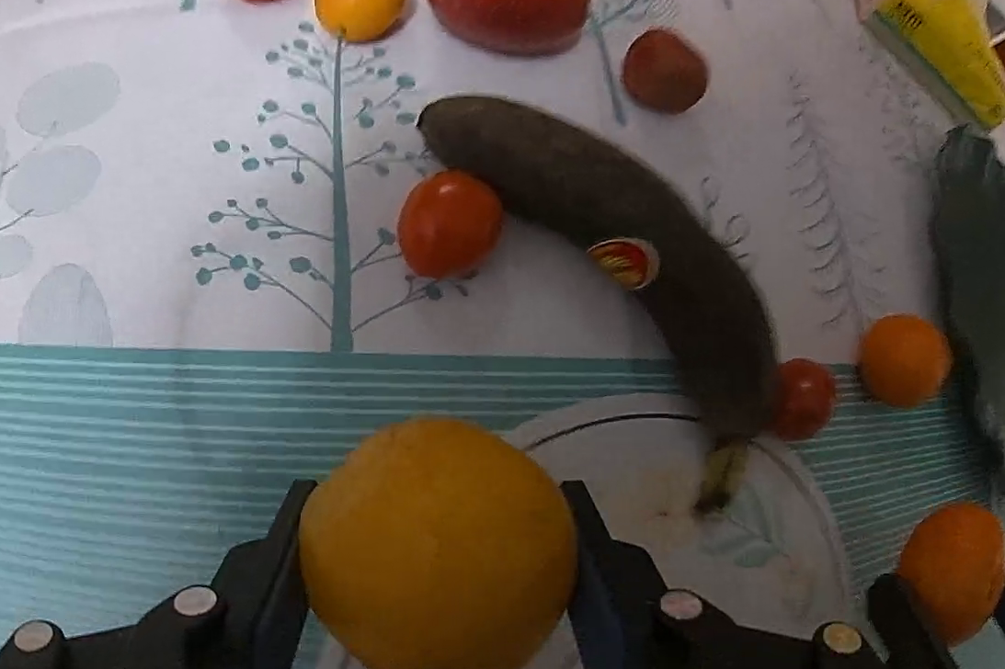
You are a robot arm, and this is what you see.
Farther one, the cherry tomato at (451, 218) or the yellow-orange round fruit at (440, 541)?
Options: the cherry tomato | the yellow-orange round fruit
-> the cherry tomato
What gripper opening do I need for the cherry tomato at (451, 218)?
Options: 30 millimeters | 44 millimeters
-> 30 millimeters
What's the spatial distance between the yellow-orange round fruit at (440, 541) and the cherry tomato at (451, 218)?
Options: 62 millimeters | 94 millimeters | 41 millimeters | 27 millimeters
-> 94 millimeters
